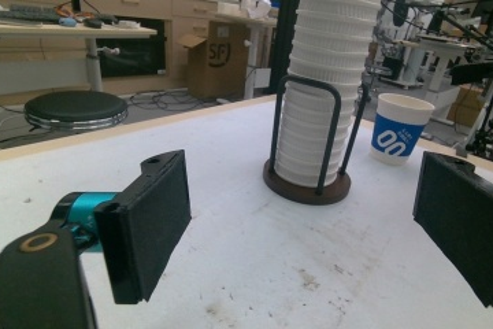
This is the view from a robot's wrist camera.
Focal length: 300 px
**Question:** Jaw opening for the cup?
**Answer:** 6.4 centimetres

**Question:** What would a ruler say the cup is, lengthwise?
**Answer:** 10.6 centimetres

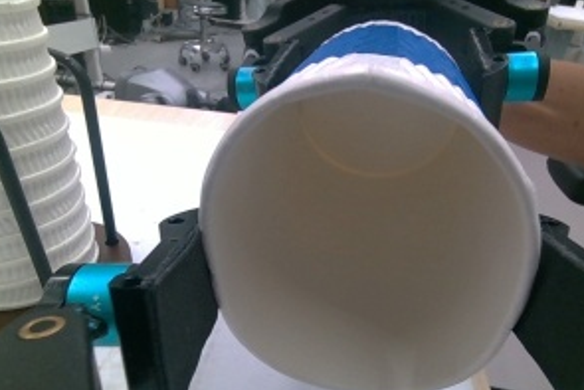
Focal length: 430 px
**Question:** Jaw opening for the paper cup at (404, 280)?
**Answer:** 6.7 centimetres

